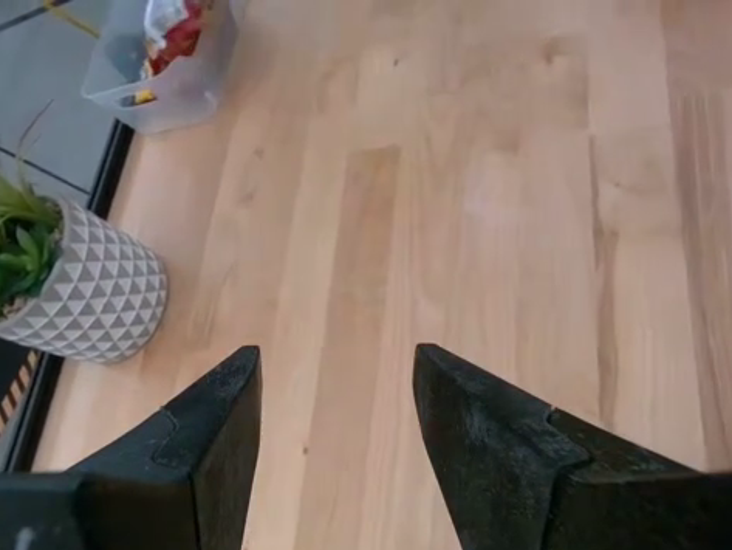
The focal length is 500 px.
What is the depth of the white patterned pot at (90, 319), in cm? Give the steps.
Real size ≈ 11.9 cm
Edges: (61, 355), (121, 233)
Size in pixels = sqrt((121 - 61)^2 + (355 - 233)^2) = 136 px
Depth = focal length * real size / size in pixels = 500 * 11.9 / 136 = 43.8 cm
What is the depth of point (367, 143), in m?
0.44
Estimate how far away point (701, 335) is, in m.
0.28
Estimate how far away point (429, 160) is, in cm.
40.7
